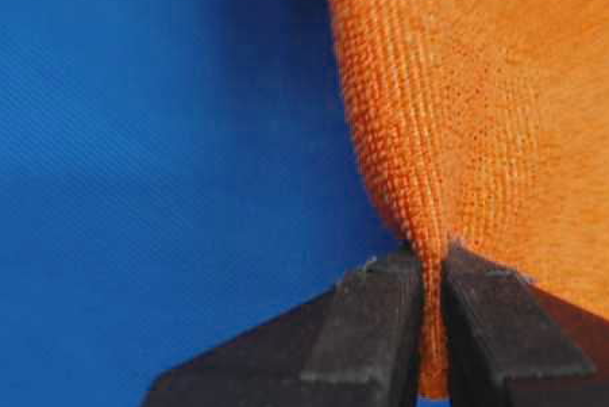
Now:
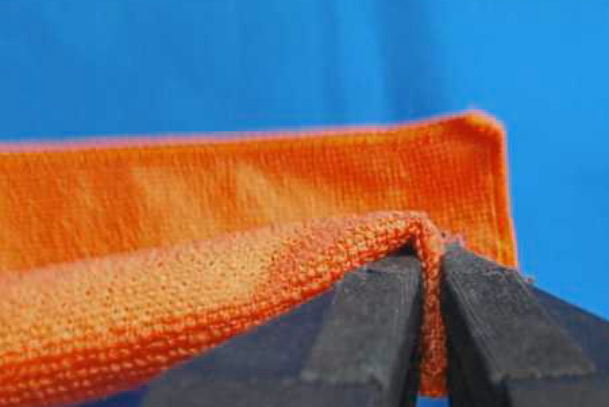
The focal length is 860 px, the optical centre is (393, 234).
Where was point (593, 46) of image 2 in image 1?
out of view
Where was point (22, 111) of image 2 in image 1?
out of view
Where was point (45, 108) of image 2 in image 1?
out of view
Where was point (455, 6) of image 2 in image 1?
out of view
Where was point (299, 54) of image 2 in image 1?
out of view
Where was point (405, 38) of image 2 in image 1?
out of view
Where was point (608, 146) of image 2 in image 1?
out of view
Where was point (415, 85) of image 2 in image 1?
out of view
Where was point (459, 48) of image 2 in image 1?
out of view
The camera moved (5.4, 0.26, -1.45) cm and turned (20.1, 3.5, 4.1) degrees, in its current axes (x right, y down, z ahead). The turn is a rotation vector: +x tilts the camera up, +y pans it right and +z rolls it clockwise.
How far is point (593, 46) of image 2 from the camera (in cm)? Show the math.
Same point in image 1: out of view, so can't triangulate
Estimated depth ~ 27.5 cm
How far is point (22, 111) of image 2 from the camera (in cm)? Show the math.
Same point in image 1: out of view, so can't triangulate
Estimated depth ~ 25.4 cm
